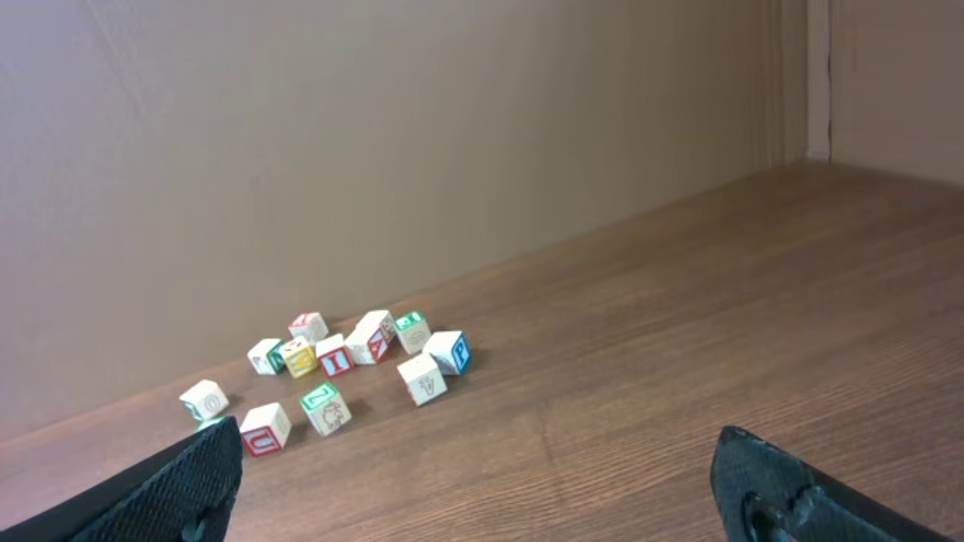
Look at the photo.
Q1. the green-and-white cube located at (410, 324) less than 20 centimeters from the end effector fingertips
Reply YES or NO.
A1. NO

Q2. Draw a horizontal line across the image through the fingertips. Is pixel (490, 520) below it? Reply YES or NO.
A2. YES

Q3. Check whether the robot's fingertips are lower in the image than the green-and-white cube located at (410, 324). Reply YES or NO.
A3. YES

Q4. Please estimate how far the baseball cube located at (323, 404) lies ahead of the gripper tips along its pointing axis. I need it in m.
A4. 0.267 meters

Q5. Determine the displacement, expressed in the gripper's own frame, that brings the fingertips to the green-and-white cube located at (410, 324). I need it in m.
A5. left by 0.071 meters / down by 0.189 meters / forward by 0.362 meters

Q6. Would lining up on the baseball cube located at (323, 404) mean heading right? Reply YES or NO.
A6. NO

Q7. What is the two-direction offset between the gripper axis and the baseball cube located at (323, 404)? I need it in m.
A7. left by 0.136 meters / down by 0.213 meters

